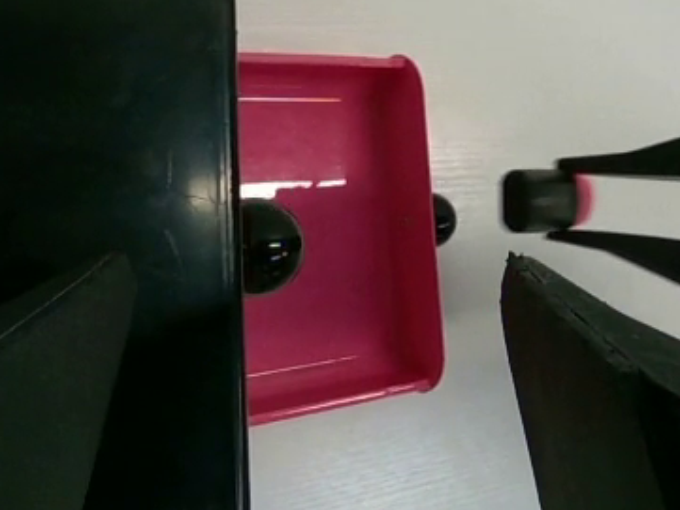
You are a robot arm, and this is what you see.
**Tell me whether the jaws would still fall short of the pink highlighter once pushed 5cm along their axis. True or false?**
true

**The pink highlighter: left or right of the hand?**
right

